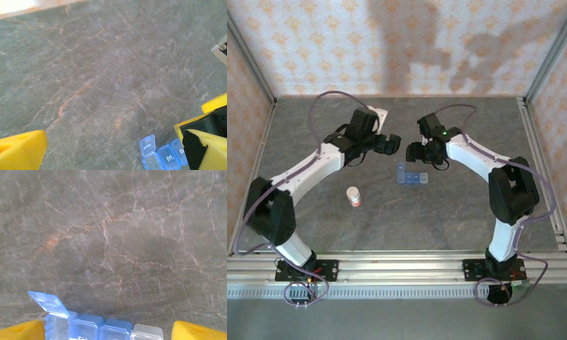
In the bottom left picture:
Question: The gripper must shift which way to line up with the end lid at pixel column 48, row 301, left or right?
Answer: left

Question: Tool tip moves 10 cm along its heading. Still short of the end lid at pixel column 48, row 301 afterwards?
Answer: nope

